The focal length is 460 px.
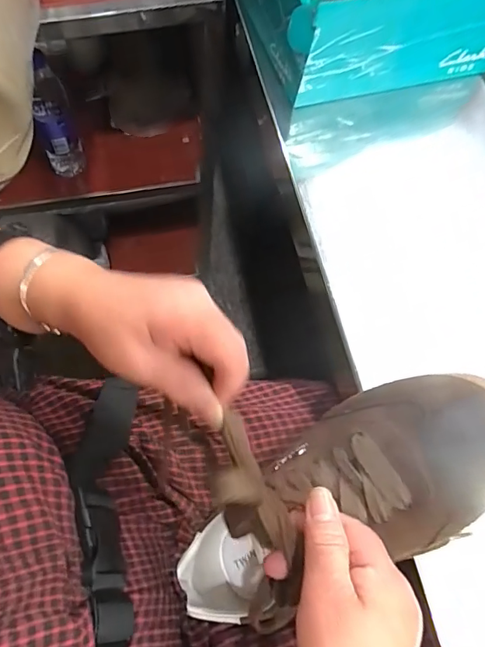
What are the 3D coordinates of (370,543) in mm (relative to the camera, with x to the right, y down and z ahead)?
(66, 119, 260)

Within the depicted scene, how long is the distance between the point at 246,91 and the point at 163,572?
0.89 meters

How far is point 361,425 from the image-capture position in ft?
1.04

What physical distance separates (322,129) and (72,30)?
34.0 cm

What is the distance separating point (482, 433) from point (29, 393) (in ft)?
1.06

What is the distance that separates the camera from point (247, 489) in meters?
0.24

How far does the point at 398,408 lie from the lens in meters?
0.31

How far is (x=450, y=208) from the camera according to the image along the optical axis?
551mm

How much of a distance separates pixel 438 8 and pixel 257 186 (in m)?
0.75

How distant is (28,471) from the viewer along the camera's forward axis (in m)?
0.25

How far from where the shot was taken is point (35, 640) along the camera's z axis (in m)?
0.20

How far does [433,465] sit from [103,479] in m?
0.22

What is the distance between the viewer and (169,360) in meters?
0.24

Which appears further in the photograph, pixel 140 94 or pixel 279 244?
pixel 279 244

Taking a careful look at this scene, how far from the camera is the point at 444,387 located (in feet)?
1.00

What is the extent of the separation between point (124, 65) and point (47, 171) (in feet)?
0.85

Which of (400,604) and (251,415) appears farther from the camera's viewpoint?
(251,415)

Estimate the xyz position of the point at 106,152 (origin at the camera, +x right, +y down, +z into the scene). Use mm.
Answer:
(-269, -333, 863)

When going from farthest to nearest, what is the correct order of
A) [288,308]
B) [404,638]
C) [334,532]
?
1. [288,308]
2. [334,532]
3. [404,638]

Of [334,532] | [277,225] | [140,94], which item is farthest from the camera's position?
[277,225]

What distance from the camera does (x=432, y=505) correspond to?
0.943ft

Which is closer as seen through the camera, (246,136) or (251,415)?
(251,415)

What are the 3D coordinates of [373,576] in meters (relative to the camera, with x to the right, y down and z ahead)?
(0.063, 0.126, 0.240)
